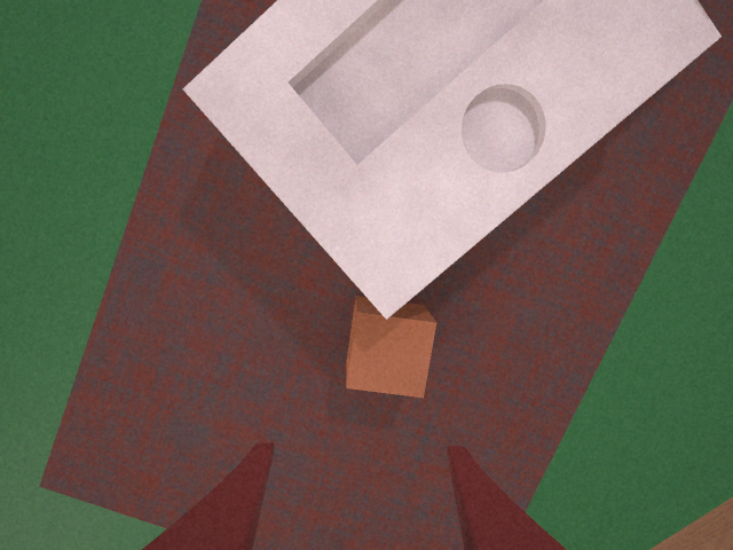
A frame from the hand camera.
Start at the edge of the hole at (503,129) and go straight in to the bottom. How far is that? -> About 0.007 m.
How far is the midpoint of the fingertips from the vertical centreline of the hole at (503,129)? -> About 0.118 m.
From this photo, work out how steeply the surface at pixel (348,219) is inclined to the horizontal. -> About 0°.
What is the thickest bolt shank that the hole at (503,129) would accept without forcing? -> About 0.034 m.
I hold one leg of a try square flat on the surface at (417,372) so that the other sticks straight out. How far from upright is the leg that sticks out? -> About 0°.
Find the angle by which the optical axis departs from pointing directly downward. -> About 9°.
